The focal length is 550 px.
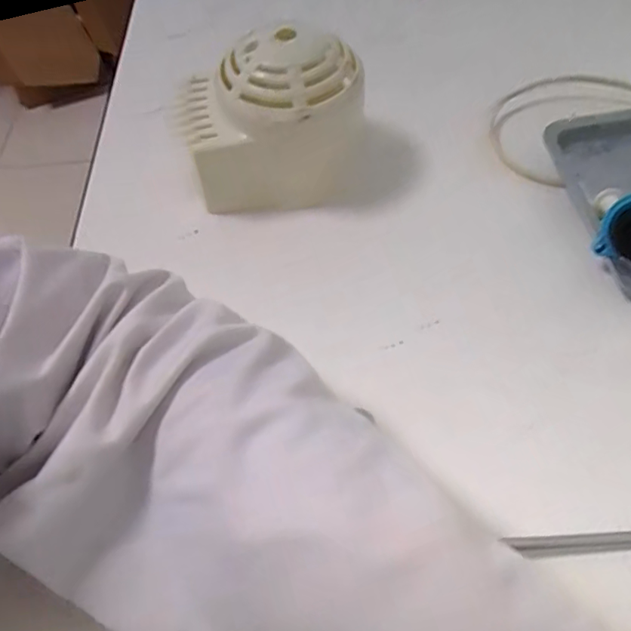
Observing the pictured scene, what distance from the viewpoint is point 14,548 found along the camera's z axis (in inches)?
7.31

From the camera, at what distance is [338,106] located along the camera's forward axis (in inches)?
11.21

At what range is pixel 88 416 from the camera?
0.582ft

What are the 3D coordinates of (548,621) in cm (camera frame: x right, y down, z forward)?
(5.7, 7.5, 13.4)

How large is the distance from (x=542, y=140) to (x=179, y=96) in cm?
22.6

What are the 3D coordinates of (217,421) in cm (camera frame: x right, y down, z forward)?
(-3.2, 3.4, 17.7)

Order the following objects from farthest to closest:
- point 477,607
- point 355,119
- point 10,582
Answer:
1. point 355,119
2. point 10,582
3. point 477,607

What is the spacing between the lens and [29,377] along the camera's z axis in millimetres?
181

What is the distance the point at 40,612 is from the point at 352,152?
0.843 ft

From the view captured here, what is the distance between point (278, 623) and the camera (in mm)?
158

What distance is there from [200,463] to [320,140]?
0.629 feet

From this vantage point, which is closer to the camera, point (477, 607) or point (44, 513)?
point (477, 607)

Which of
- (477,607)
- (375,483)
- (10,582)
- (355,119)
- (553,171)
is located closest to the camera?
(477,607)

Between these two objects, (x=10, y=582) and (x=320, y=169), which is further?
(x=320, y=169)

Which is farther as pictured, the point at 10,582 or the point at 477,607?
the point at 10,582

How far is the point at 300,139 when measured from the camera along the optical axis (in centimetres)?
29.6

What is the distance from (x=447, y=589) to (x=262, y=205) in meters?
0.241

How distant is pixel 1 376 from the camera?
177 mm

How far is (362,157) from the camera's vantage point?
1.042 feet

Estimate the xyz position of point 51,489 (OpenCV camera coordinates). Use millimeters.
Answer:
(-86, 57, 180)

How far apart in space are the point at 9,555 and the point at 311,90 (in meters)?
0.242

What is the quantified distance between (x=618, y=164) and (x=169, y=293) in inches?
11.11

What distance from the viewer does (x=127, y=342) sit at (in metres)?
0.192
